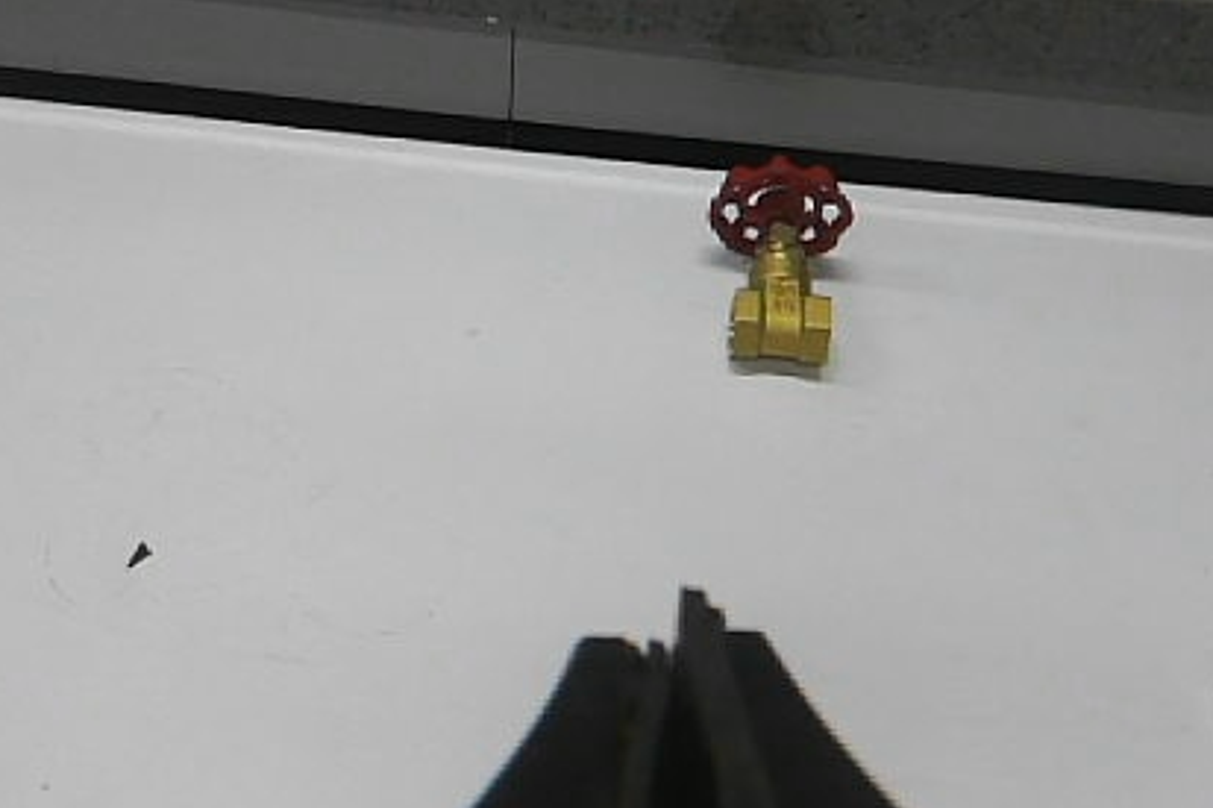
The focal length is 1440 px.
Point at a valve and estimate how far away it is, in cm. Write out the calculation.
Pixel: (776, 213)
Opposite edges: (766, 357), (787, 158)
Apparent span = sqrt((787 - 766)**2 + (357 - 158)**2) = 200 px
Actual span ~ 7.4 cm
Depth = focal length * actual span / apparent span = 1440 * 7.4 / 200 = 53.3 cm
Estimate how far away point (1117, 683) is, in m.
0.418
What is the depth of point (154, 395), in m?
0.466
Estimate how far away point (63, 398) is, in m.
0.461
